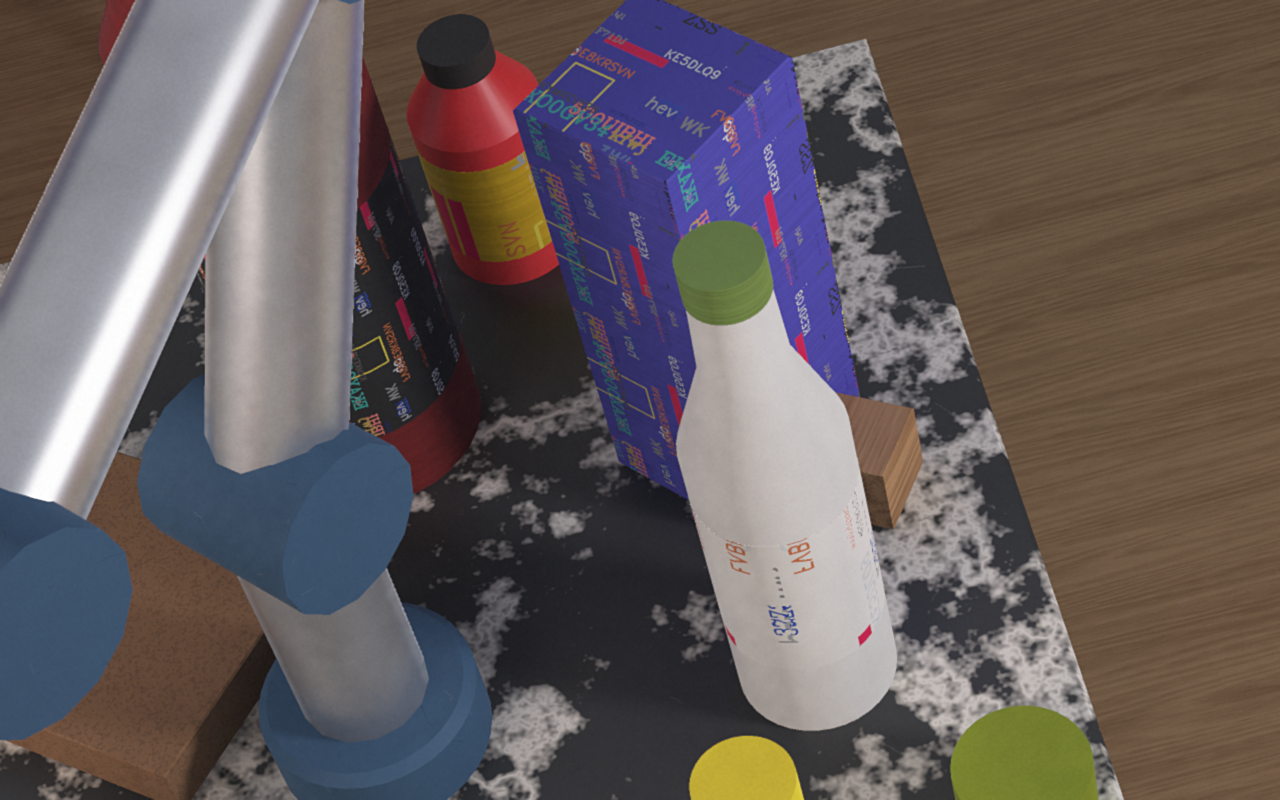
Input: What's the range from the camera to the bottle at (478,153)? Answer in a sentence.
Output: The bottle at (478,153) is at a depth of 48.4 in.
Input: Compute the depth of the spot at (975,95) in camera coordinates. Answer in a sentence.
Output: The spot at (975,95) appears at a camera distance of 86.8 in.
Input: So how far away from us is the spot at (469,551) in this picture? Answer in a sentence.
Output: The depth of the spot at (469,551) is 47.3 in.
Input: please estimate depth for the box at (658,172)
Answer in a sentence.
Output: Looking through the camera, the box at (658,172) is about 40.5 in away.
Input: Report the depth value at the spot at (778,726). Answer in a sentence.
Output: The spot at (778,726) lies at roughly 44.2 in from the camera.
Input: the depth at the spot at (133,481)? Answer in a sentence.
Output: Along the camera's viewing axis, the spot at (133,481) is 48.2 in out.
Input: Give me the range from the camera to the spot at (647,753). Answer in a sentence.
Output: Relative to the camera, the spot at (647,753) sits at a depth of 44.3 in.
